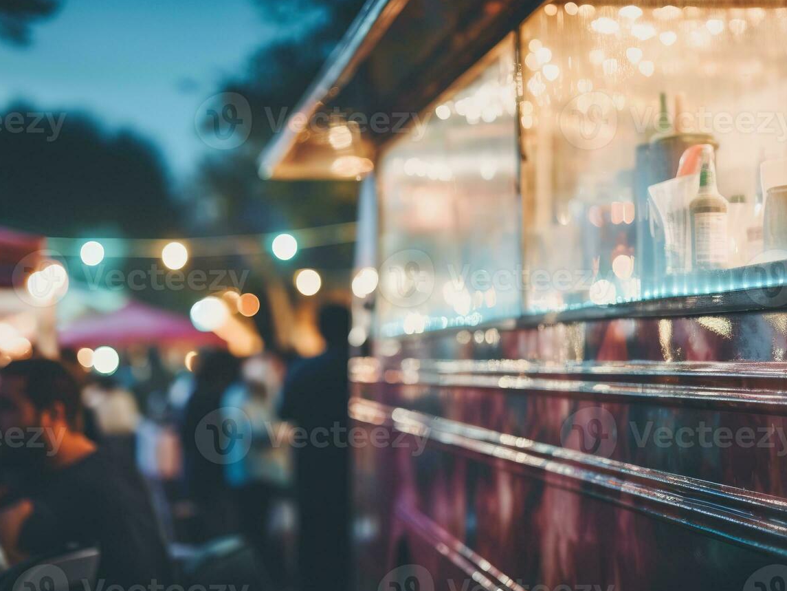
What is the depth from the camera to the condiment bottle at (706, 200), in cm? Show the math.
Opposite edges: (707, 145), (709, 270)
True span across the line of sight ≈ 32.6 cm
Span in pixels = √((709 − 707)² + (270 − 145)²) = 125 px
Focal length ≈ 900 px
Depth = focal length × true span ÷ span in pixels = 900 × 32.6 ÷ 125 = 234.7 cm
